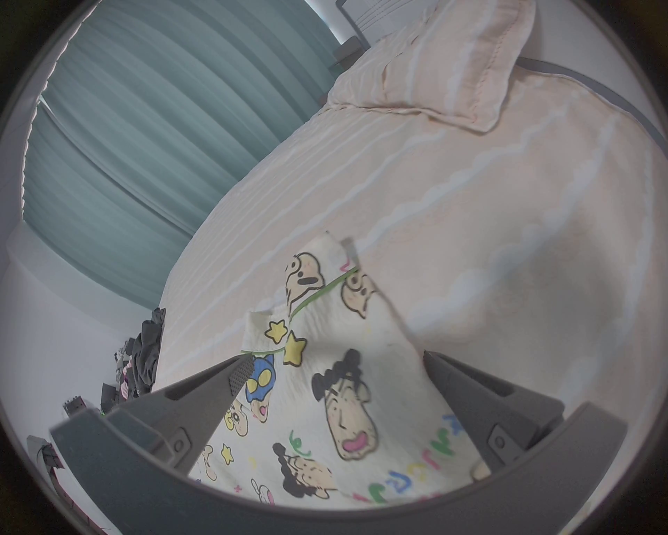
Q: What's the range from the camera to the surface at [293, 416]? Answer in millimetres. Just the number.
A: 100
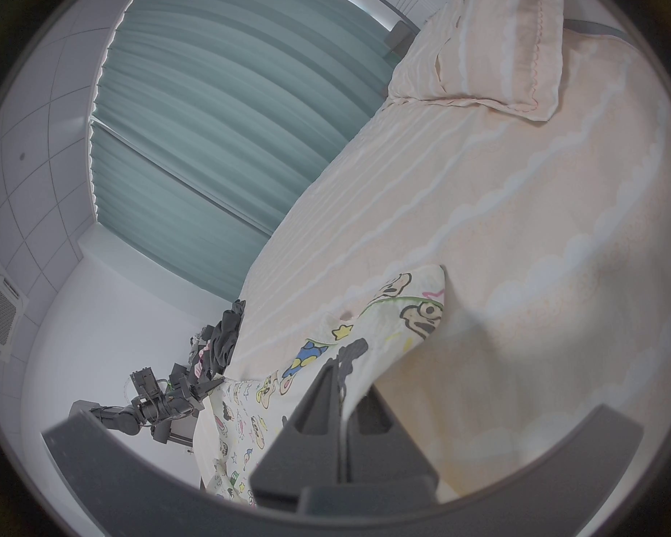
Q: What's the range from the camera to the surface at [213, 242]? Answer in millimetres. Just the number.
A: 1745
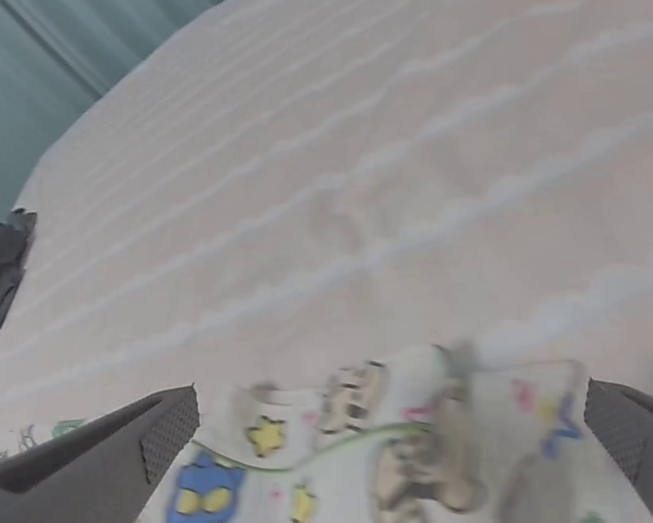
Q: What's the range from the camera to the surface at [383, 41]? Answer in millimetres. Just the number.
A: 369
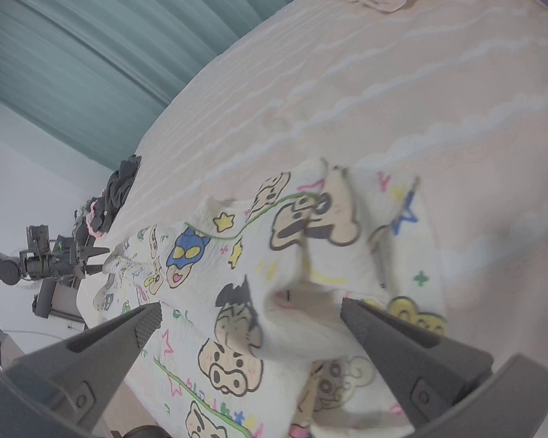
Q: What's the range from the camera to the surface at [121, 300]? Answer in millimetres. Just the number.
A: 263
